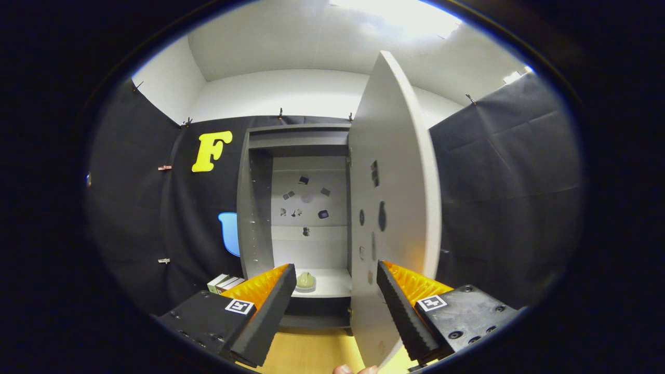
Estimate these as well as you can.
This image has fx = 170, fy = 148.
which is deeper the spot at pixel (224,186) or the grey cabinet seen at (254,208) spot at pixel (224,186)
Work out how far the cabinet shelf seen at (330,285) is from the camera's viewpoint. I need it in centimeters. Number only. 54.4
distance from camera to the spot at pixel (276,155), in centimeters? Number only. 69.8
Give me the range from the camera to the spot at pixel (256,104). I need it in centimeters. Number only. 99.3
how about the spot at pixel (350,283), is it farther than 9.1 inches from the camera Yes.
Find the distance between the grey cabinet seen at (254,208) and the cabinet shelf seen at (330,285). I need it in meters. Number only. 0.431
